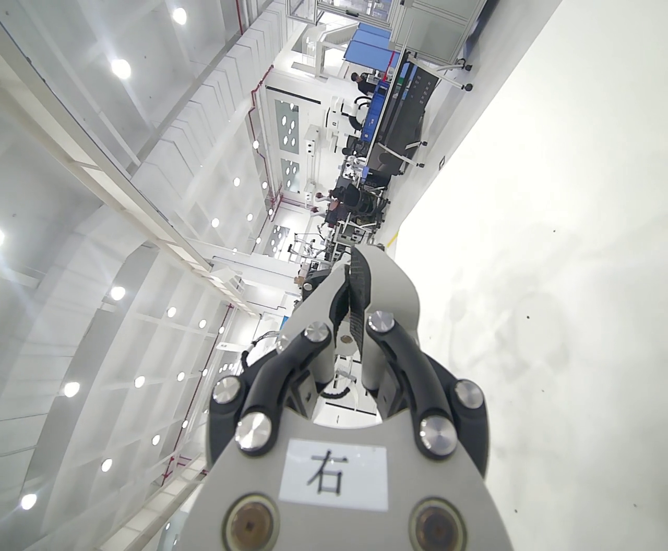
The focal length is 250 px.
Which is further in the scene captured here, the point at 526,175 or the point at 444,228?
the point at 444,228

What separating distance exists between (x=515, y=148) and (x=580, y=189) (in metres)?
0.124

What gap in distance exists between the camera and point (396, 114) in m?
2.899

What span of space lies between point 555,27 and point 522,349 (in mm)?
361

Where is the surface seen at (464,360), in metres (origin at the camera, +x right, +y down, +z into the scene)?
(0.160, 0.126, 0.298)

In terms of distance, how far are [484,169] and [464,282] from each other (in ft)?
0.543

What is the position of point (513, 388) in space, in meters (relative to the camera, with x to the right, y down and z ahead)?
(0.166, 0.121, 0.219)

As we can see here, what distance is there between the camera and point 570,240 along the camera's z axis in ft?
0.656

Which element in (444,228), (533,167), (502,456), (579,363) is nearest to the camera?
(579,363)

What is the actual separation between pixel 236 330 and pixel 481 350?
647.6 centimetres

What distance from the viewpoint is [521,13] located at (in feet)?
5.173

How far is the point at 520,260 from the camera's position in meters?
0.251

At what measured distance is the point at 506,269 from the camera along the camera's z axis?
267 millimetres

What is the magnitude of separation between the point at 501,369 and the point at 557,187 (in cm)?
18.2

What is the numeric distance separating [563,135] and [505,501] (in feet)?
1.108

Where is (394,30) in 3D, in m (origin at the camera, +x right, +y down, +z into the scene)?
(0.619, -2.328, 2.452)

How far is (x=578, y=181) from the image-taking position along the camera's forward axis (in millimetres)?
202

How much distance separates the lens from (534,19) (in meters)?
1.405

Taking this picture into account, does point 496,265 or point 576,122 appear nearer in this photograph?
point 576,122

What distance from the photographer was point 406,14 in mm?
2304

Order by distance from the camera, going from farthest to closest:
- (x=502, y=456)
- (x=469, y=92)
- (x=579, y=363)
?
1. (x=469, y=92)
2. (x=502, y=456)
3. (x=579, y=363)

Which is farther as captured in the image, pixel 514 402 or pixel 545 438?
pixel 514 402

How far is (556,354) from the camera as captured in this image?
187 millimetres
